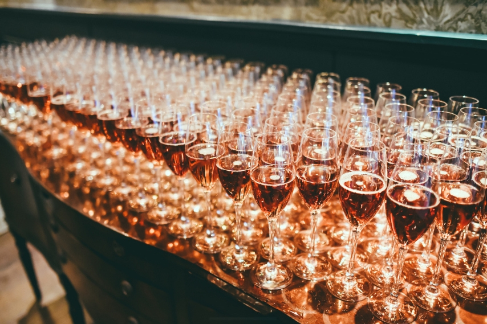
The depth gap between the champagne flute located at (449, 210) and the farther glass rim located at (274, 133) is 10.0 centimetres.
The distance between the lens and the glass stem located at (398, 273) is 59.1 centimetres.
The picture puts the drawer front located at (117, 246) at a depth of 79.7 centimetres.
The glass foot base located at (431, 297) appears at a camera distance of 61.0 centimetres.
The distance between the lens and point (450, 261) is 67.2 centimetres.
The distance from the camera to point (173, 230) is 76.3 centimetres.
The distance from the camera to point (374, 265) is 67.7 centimetres.
